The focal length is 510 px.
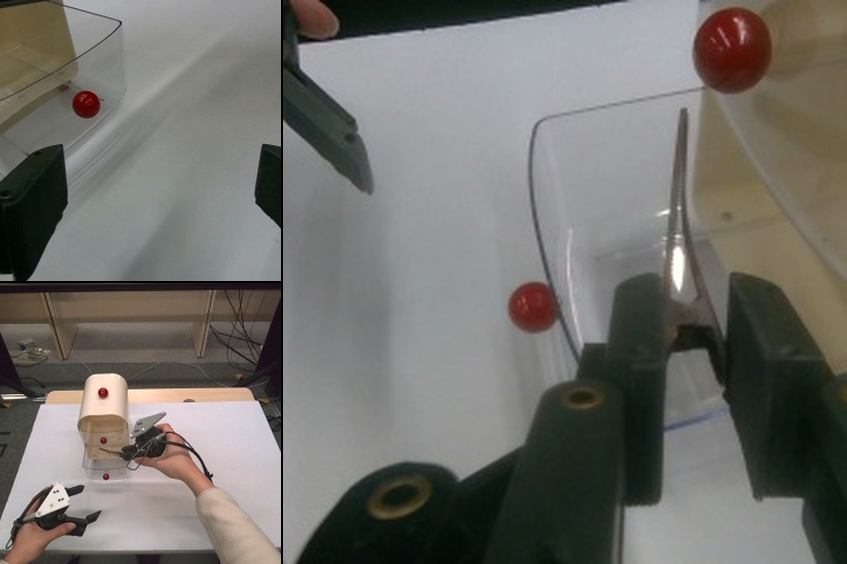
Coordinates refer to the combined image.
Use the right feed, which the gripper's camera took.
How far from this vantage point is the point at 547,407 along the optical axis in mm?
69

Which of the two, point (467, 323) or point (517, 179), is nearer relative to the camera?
point (467, 323)

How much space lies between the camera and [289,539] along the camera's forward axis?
203mm

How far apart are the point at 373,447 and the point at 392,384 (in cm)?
2.7

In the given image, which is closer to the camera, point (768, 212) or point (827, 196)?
point (827, 196)

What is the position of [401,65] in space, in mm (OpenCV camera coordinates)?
(-106, -144, 358)

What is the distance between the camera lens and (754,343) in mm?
77

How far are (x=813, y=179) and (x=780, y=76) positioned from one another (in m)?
0.025

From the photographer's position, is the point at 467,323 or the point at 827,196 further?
the point at 467,323

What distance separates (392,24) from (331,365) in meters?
0.274

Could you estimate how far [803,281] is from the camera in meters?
0.210

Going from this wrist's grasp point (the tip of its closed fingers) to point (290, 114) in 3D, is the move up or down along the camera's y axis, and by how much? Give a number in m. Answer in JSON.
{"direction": "up", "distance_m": 0.062}

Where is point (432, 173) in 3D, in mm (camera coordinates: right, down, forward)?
(-72, -61, 299)

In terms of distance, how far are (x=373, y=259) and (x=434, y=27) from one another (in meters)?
0.214

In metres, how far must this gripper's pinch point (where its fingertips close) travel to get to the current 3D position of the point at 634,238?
0.147

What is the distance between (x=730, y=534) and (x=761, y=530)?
0.038ft

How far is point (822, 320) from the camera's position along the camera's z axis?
0.654 feet

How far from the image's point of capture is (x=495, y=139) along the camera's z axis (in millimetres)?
308

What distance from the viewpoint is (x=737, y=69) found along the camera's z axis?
10.6 cm

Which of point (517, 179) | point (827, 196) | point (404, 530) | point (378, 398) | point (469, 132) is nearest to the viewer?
point (404, 530)

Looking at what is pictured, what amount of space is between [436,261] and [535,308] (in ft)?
0.355

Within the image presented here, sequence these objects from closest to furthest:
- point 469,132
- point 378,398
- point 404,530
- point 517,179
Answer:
point 404,530 < point 378,398 < point 517,179 < point 469,132

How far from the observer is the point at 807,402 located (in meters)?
0.069

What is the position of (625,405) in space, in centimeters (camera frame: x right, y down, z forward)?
(0.9, 1.8, 7.3)

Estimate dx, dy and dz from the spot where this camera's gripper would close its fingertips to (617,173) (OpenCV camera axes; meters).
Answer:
(-0.004, -0.053, 0.108)

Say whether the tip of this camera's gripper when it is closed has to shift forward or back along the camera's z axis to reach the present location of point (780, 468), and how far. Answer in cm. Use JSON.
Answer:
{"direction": "back", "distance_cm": 3.7}

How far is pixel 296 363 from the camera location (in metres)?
0.243
